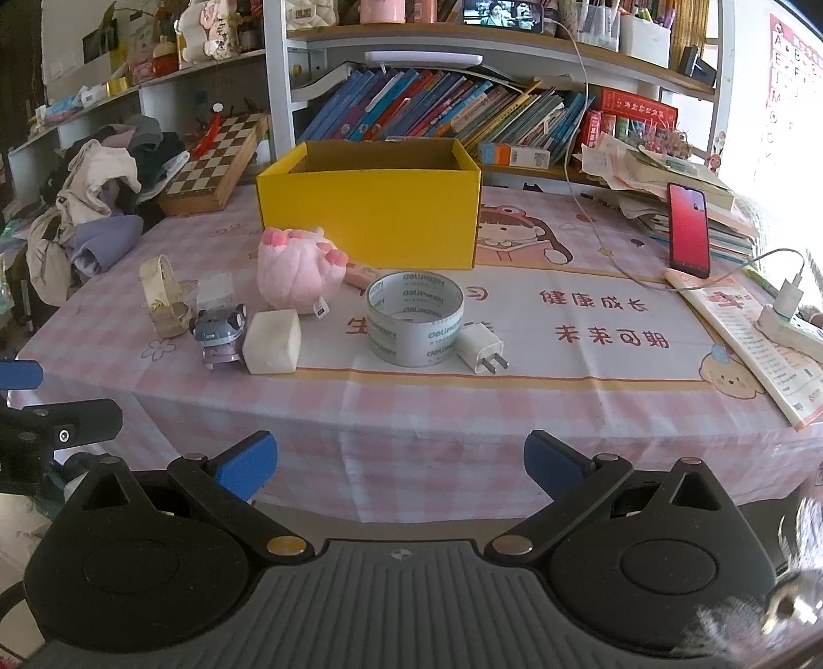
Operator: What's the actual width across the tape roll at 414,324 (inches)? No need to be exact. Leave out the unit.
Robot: 3
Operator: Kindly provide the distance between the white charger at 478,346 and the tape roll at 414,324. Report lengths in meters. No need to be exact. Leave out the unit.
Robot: 0.05
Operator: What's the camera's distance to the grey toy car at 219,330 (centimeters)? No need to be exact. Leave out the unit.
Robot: 28
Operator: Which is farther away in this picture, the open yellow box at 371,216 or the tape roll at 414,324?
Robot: open yellow box
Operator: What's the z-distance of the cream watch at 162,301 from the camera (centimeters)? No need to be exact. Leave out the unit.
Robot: 31
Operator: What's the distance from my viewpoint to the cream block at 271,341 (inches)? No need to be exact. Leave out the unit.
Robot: 12
